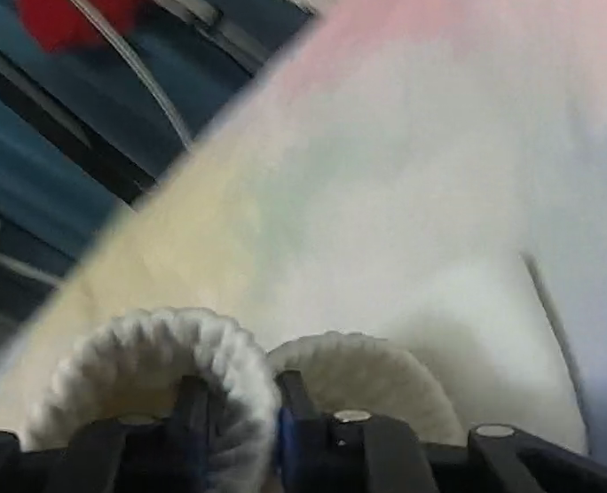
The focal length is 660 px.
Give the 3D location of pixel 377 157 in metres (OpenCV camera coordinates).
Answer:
(0.032, -0.038, 0.282)

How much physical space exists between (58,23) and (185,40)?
28.4 centimetres

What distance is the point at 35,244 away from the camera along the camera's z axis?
1964 millimetres

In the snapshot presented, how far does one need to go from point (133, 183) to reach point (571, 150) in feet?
3.775

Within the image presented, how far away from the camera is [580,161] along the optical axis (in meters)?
0.198

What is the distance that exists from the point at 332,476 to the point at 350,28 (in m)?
0.288

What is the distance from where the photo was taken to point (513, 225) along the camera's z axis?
21.3cm

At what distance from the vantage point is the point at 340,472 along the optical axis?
94 millimetres

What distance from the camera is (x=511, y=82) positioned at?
0.232 m

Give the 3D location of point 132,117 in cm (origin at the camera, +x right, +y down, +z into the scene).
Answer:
(-41.7, -31.9, 156.5)

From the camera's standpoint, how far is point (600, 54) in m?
0.202

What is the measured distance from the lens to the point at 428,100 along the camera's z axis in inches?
10.45

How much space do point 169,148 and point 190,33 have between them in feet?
1.029

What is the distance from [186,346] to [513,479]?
6.6 centimetres

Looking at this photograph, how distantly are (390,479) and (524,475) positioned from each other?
18 millimetres

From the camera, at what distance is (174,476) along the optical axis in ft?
0.299

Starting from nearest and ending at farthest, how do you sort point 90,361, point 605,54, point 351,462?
point 351,462 → point 90,361 → point 605,54

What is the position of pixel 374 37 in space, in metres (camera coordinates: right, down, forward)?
(0.036, -0.102, 0.312)

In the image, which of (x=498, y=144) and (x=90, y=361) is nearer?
(x=90, y=361)

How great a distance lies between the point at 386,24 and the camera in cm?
30.7

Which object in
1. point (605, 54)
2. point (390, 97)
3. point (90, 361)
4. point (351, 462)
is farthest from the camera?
point (390, 97)

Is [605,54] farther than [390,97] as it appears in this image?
No

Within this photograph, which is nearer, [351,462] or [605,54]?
[351,462]
